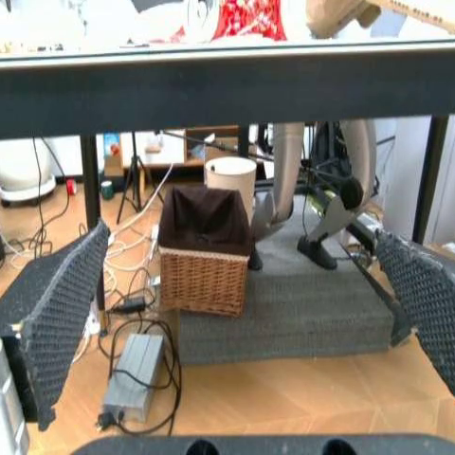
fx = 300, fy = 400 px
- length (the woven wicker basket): 29 centimetres
